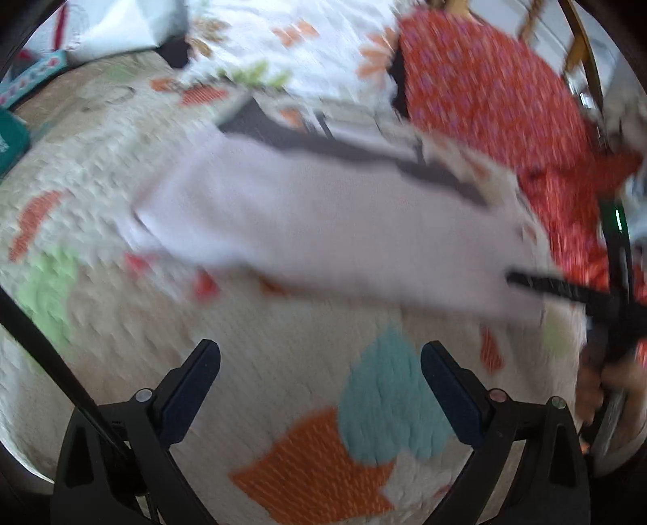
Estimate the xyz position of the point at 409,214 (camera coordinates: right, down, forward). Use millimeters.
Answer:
(81, -51, 211)

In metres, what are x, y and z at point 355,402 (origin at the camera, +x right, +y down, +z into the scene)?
(0.021, 0.078, 0.131)

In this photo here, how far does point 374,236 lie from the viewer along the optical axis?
18.1 cm

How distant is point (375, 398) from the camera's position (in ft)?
0.443

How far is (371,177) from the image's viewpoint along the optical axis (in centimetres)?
22.5

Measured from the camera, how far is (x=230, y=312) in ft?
0.464

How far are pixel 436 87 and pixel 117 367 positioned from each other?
27.15 inches

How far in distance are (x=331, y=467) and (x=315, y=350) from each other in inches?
2.86

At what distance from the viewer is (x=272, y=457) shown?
10.3cm

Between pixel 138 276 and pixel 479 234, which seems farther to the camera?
pixel 479 234

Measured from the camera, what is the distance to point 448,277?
19.5cm

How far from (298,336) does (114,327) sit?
117 millimetres

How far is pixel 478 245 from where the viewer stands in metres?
0.231

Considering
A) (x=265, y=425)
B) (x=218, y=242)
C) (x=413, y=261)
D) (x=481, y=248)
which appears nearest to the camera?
(x=265, y=425)

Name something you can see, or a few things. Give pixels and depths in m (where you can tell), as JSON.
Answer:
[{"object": "patterned quilt", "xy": [282, 363], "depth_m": 0.134}, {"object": "white bag", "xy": [121, 24]}]

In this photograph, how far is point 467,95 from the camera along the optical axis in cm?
40.5

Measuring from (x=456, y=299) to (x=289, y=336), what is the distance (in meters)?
0.142
